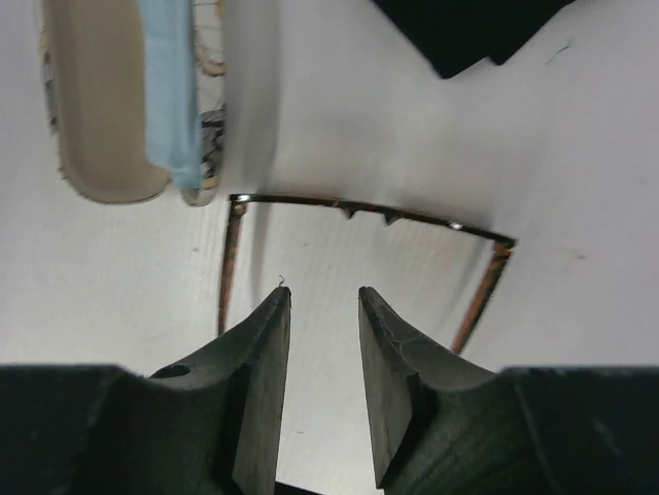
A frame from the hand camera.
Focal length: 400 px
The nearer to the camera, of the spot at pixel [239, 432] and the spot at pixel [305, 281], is the spot at pixel [239, 432].
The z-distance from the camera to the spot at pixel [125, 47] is 22cm.
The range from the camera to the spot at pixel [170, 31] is 21cm.
